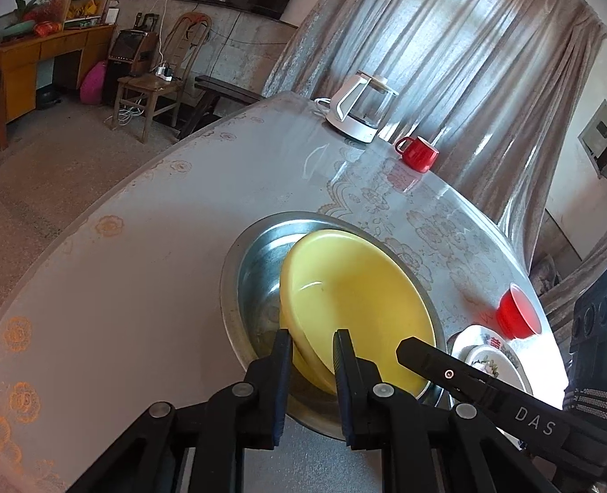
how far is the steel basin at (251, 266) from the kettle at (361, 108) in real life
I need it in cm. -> ~56.5 cm
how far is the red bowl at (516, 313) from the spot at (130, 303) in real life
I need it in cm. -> ~49.3 cm
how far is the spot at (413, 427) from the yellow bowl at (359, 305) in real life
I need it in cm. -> ~14.1 cm
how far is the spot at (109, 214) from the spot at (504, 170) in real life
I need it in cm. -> ~205.2 cm
